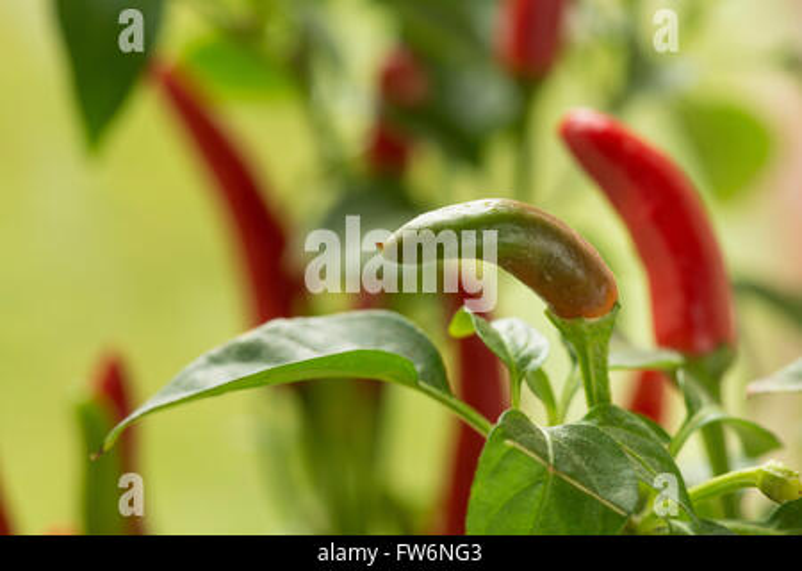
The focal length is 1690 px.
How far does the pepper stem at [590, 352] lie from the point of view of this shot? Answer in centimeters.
30.0 cm
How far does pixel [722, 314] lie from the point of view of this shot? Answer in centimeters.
35.3 cm
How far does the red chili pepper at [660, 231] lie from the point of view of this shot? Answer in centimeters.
34.4 cm
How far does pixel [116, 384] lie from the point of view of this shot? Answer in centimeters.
41.4 cm
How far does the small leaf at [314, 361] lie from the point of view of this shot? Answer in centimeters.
28.9 cm
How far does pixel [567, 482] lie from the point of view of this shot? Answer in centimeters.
28.5 cm
